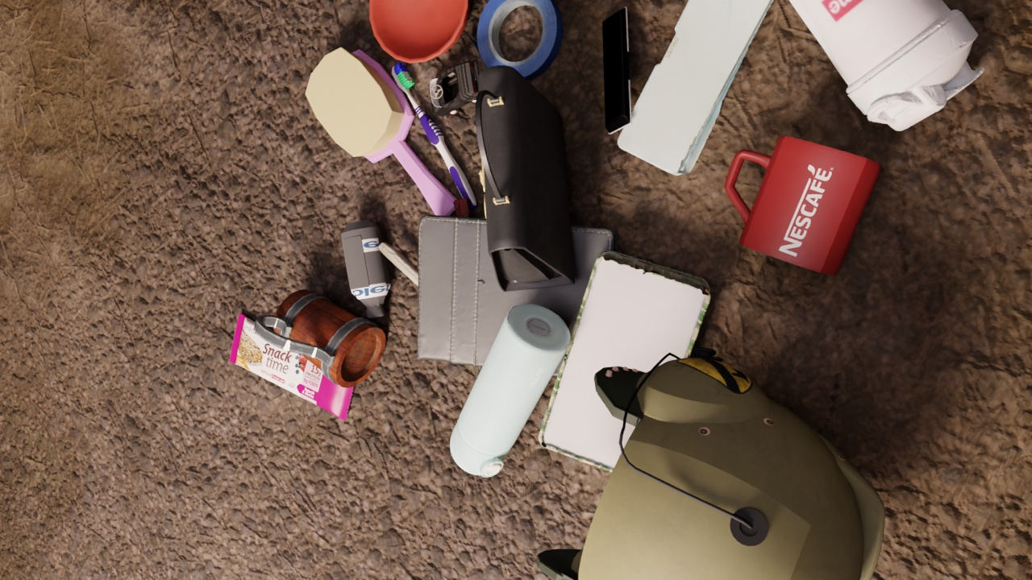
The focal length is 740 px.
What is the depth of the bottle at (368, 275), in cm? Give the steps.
Opposite edges: (357, 221), (376, 318)
Real size across the view ≈ 11.4 cm
Apparent size = √((376 − 357)² + (318 − 221)²) = 99 px
Distance = focal length × real size / apparent size = 740 × 11.4 / 99 = 85.2 cm
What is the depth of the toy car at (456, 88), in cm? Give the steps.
Opposite edges: (453, 67), (453, 114)
Real size across the view ≈ 4.9 cm
Apparent size = 114 − 67 = 47 px
Distance = focal length × real size / apparent size = 740 × 4.9 / 47 = 77.1 cm
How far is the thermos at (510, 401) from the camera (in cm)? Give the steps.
Opposite edges: (547, 308), (465, 472)
Real size across the view ≈ 18.6 cm
Apparent size = √((547 − 465)² + (472 − 308)²) = 183 px
Distance = focal length × real size / apparent size = 740 × 18.6 / 183 = 75.2 cm
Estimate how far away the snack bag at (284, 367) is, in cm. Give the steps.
Opposite edges: (233, 335), (352, 396)
Real size across the view ≈ 16.8 cm
Apparent size = √((352 − 233)² + (396 − 335)²) = 134 px
Distance = focal length × real size / apparent size = 740 × 16.8 / 134 = 92.8 cm
